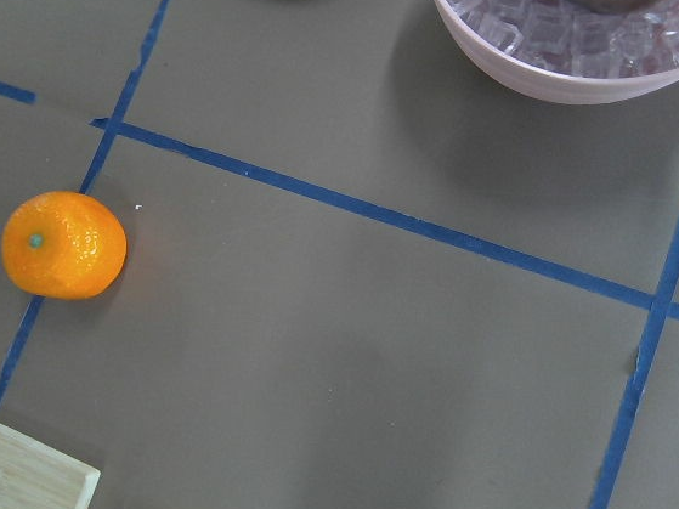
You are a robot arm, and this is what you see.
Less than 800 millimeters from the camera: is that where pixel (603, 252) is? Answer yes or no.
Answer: Yes
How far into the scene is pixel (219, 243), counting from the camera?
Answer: 400 millimeters
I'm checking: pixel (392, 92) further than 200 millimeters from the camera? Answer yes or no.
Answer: Yes
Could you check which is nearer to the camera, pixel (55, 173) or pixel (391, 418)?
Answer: Pixel (391, 418)
